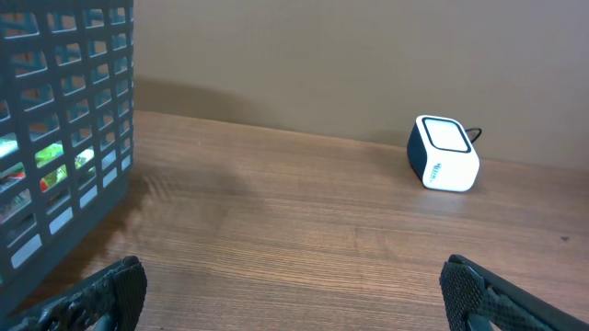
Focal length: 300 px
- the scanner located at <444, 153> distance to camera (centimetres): 47.7
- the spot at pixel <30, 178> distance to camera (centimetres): 20.9
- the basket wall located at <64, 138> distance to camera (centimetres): 23.3
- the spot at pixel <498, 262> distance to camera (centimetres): 36.4
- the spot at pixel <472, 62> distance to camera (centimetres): 54.8
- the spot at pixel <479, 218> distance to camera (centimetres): 44.1
